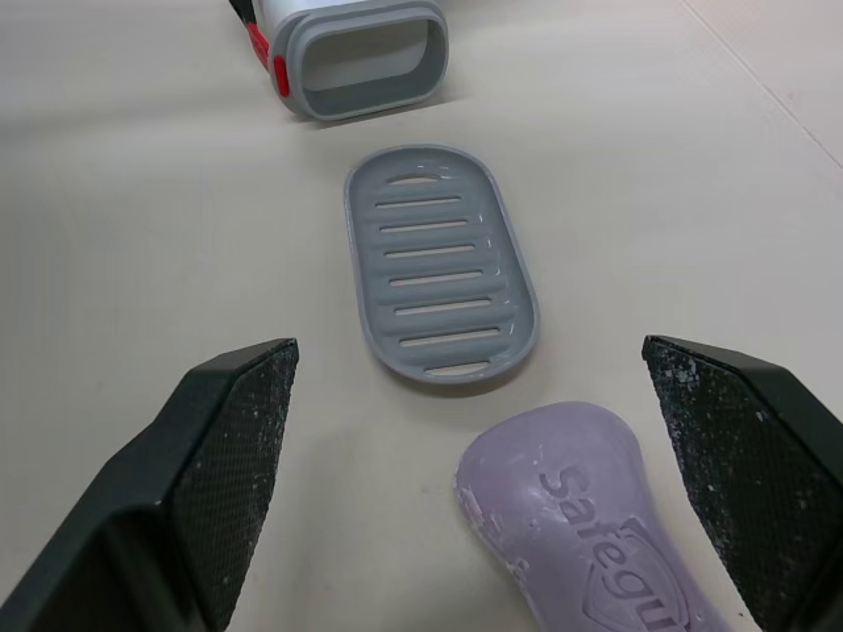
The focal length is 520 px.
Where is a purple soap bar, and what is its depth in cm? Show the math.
Location: (551, 483)
Endpoints: (514, 575), (652, 508)
Size in the image = sqrt((652 - 514)^2 + (575 - 508)^2) = 153 px
Physical size: about 3.2 cm
Distance = focal length * physical size / size in the image = 520 * 3.2 / 153 = 10.9 cm
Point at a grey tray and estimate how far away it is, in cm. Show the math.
Location: (445, 296)
Endpoints: (356, 284), (517, 244)
Size in the image = sqrt((517 - 356)^2 + (284 - 244)^2) = 166 px
Physical size: about 5.2 cm
Distance = focal length * physical size / size in the image = 520 * 5.2 / 166 = 16.3 cm
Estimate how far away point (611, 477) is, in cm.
10.7
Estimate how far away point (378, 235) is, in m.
0.164
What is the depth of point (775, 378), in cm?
7.2
